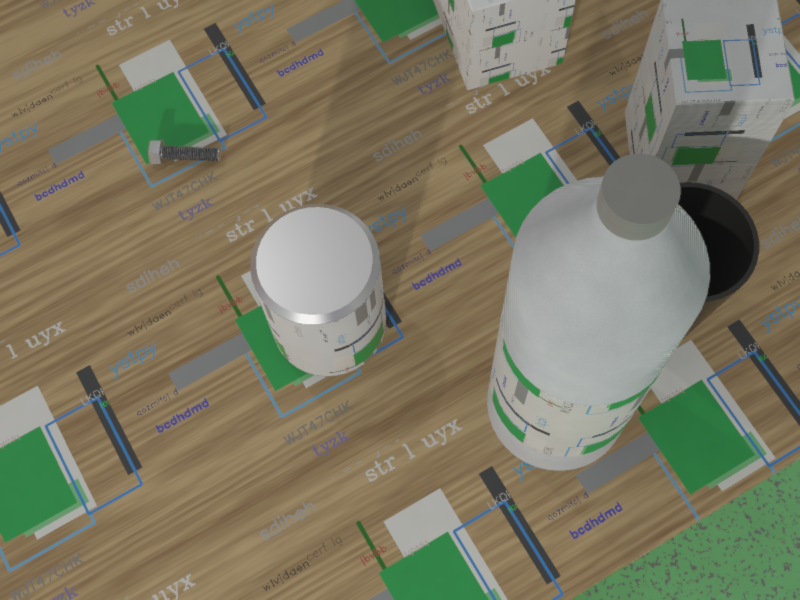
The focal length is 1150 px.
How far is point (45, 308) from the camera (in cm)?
76.5
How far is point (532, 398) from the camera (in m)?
0.598
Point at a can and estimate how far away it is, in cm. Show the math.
Position in the image: (320, 288)
Edge pixels: (264, 312), (380, 266)
Size in pixels = sqrt((380 - 264)^2 + (312 - 266)^2) = 125 px
Actual size ≈ 7.1 cm
Distance from the camera = focal length * actual size / size in pixels = 1150 * 7.1 / 125 = 65.3 cm
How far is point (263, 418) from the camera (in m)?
0.735
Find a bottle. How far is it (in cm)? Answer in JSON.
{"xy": [593, 311], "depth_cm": 48.6}
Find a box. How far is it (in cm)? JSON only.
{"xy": [711, 89], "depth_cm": 65.4}
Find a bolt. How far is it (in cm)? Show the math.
Position in the image: (181, 153)
Edge pixels: (148, 152), (220, 152)
Size in pixels = 220 - 148 = 72 px
Actual size ≈ 4.9 cm
Distance from the camera = focal length * actual size / size in pixels = 1150 * 4.9 / 72 = 78.3 cm
